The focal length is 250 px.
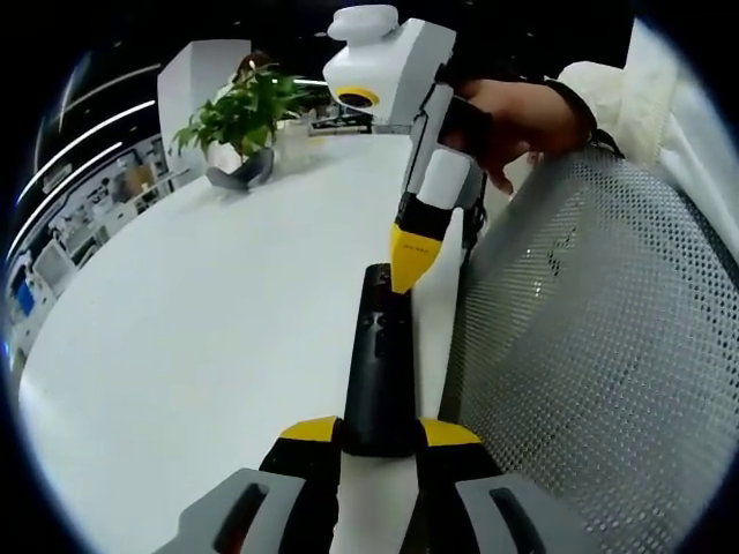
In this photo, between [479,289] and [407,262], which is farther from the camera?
[479,289]

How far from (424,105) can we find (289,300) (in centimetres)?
17.9

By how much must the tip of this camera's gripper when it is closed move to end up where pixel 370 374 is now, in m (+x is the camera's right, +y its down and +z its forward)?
(-0.004, -0.007, 0.006)

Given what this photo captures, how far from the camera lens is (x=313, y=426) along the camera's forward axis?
91 millimetres

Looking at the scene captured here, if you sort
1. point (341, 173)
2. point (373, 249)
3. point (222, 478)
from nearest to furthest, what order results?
1. point (222, 478)
2. point (373, 249)
3. point (341, 173)

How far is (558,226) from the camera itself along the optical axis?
12.1 centimetres

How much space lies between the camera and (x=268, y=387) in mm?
138

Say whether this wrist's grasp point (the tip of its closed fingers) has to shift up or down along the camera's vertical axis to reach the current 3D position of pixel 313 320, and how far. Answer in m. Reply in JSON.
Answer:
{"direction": "up", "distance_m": 0.033}

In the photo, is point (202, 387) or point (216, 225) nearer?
point (202, 387)

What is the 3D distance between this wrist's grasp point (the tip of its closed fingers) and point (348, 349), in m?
0.045

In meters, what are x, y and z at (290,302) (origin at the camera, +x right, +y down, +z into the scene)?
(-0.077, 0.005, 0.194)

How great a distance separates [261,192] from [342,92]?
0.403 m

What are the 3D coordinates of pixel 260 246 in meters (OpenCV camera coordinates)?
(-0.148, -0.061, 0.266)

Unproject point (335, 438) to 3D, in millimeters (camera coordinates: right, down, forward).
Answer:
(-19, 56, 84)

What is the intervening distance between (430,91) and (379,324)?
14.6 cm

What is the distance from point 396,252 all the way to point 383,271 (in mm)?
55

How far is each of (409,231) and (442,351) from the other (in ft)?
0.271

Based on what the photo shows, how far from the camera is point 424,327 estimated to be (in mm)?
175

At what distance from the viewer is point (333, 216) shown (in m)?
0.316

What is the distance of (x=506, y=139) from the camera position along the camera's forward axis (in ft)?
0.366

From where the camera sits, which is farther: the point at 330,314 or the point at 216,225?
the point at 216,225

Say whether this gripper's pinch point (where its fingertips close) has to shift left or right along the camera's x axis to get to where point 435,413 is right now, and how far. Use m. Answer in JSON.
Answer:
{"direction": "right", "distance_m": 0.033}

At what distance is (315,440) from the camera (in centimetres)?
8.1

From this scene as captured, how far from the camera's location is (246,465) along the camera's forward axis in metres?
0.098

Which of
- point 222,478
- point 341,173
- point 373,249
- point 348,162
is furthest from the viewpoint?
point 348,162

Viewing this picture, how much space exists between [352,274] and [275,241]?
12.3cm

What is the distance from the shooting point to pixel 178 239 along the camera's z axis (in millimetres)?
309
